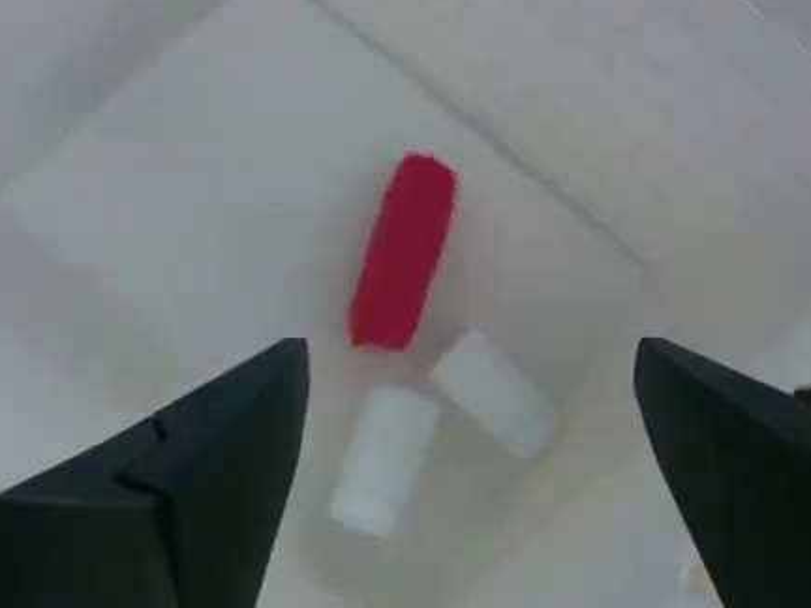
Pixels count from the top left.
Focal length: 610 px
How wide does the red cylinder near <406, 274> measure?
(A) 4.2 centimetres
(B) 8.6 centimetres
(A)
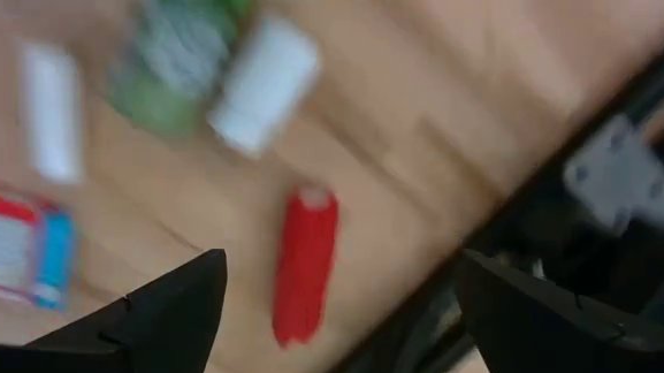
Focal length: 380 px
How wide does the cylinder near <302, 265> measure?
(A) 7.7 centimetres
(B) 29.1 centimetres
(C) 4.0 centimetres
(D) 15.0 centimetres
(C)
